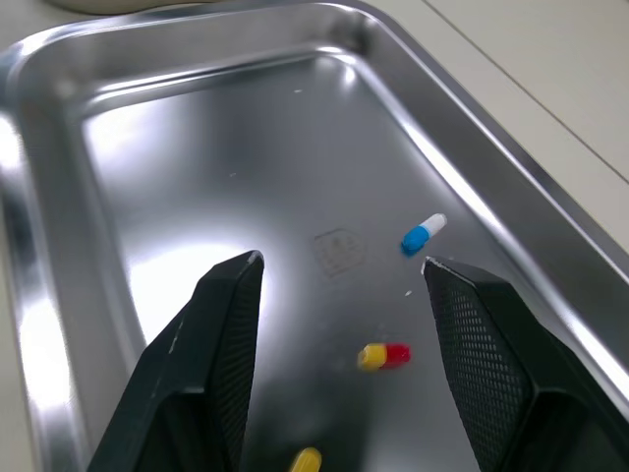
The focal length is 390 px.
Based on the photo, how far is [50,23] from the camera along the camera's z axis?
22.5cm

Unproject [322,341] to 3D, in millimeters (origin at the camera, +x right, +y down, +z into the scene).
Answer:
(3, 40, 148)

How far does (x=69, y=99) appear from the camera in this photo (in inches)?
7.29

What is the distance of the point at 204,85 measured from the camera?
0.701 feet

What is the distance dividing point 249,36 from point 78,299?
16.7cm

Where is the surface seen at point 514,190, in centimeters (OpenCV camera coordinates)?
(9.5, -2.3, 18.0)

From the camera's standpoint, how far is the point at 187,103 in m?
0.205

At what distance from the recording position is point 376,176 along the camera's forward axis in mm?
198

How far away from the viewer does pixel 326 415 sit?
0.133m

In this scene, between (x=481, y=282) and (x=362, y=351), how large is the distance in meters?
0.081

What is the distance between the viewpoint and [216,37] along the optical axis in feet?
0.688

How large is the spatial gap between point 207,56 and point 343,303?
15.7 cm

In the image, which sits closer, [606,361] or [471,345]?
[471,345]

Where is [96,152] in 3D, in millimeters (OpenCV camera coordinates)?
(-103, -40, 180)

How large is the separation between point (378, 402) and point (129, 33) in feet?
0.673

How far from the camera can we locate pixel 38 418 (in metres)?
0.102

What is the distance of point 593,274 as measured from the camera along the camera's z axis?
0.159m

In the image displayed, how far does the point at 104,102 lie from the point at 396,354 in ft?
0.609

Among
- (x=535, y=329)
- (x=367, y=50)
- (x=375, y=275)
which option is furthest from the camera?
(x=367, y=50)

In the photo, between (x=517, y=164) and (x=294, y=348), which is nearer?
(x=294, y=348)

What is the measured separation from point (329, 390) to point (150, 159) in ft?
0.432

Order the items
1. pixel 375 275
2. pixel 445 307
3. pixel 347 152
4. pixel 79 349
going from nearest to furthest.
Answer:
pixel 445 307, pixel 79 349, pixel 375 275, pixel 347 152

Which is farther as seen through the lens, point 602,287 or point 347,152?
point 347,152
